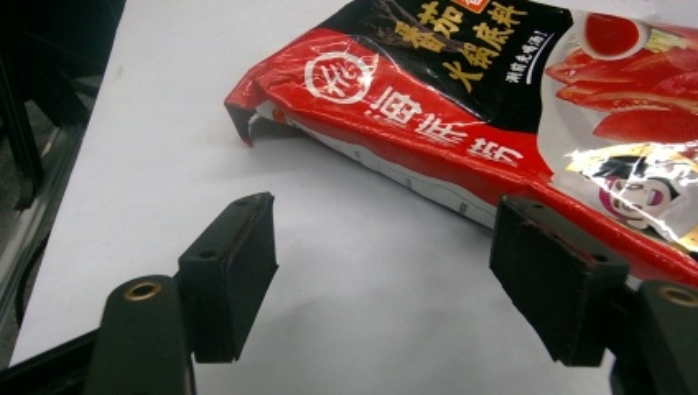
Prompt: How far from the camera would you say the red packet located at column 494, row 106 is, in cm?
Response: About 14.3 centimeters.

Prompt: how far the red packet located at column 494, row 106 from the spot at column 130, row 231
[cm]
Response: Roughly 15.1 centimeters.

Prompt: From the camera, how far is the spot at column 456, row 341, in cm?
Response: 10.8 centimeters from the camera.

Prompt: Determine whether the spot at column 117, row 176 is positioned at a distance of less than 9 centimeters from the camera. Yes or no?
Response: No

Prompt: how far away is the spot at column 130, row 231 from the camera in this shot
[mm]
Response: 138 millimeters or so.

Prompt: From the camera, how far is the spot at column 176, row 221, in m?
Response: It's roughly 0.140 meters from the lens.

